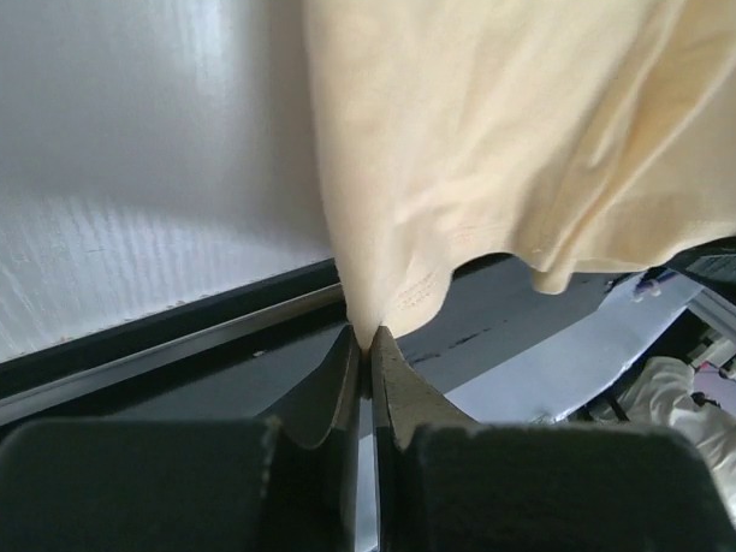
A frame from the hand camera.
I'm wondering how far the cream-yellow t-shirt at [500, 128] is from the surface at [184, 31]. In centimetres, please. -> ~10.8 centimetres.
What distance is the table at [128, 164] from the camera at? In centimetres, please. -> ~10.4 centimetres.
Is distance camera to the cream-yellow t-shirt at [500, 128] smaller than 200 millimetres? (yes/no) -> Yes.
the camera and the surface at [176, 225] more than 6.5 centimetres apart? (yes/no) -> Yes.
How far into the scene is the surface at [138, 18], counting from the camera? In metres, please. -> ~0.085 metres.
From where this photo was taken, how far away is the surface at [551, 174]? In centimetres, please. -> ~19.3 centimetres.
